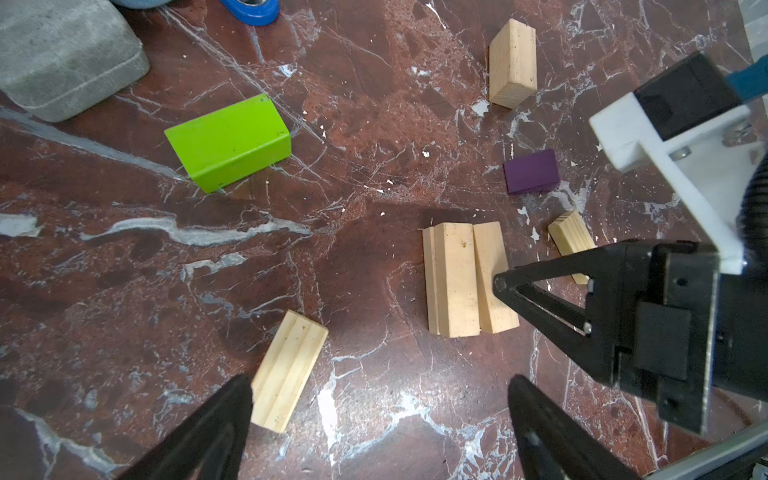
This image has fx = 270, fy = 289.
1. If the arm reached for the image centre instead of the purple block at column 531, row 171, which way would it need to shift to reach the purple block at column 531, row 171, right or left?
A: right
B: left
A: right
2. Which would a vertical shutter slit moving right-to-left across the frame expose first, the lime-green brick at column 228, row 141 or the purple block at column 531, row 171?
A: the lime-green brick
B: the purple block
B: the purple block
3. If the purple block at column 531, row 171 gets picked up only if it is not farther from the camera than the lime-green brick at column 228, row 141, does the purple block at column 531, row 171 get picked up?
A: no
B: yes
A: no
